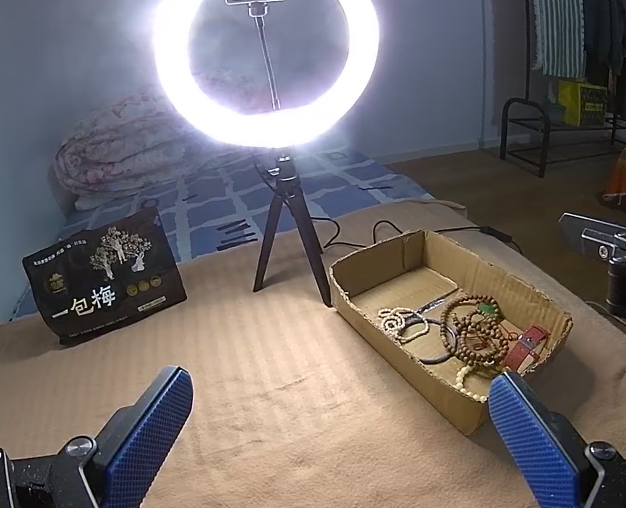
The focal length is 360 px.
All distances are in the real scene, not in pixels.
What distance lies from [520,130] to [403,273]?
2.134 metres

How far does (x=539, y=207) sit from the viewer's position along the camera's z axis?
4.347ft

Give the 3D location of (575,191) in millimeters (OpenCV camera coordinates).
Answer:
(1268, -323, 1414)

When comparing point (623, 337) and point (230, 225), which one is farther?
point (230, 225)

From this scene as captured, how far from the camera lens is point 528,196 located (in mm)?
1417

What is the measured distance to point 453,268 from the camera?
465 mm

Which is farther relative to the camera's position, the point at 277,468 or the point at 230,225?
the point at 230,225

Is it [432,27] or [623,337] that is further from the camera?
[432,27]

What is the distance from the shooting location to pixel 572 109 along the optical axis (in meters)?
1.572

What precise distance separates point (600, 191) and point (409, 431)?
1.807 m

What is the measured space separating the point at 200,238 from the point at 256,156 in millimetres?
543

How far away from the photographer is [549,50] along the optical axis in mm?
1375

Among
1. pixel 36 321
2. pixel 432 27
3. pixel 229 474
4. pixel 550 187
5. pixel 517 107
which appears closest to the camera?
pixel 229 474

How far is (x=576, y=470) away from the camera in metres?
0.052

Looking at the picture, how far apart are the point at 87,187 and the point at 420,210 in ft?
3.275

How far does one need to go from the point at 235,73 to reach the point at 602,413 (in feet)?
1.814

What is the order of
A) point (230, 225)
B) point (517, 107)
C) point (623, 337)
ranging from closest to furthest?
1. point (623, 337)
2. point (230, 225)
3. point (517, 107)

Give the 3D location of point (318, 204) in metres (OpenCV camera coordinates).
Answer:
(0.011, -0.109, 0.792)

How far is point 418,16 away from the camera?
1535 mm

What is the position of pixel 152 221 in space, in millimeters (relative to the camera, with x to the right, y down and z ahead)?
(-232, -48, 484)

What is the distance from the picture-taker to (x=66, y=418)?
346mm

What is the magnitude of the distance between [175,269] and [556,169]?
1.985 metres

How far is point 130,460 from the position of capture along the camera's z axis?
0.069 meters
